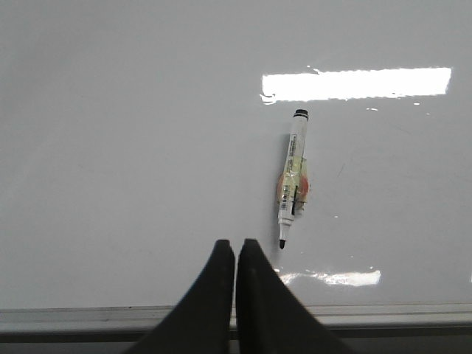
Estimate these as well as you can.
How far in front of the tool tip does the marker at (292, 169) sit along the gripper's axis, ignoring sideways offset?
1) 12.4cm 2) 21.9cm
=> 2) 21.9cm
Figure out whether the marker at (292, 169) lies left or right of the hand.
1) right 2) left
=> 1) right
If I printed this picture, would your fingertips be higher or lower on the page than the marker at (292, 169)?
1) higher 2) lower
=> 2) lower
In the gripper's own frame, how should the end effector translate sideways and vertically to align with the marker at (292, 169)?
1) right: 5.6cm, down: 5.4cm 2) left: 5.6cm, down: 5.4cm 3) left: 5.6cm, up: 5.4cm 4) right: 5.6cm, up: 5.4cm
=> 1) right: 5.6cm, down: 5.4cm
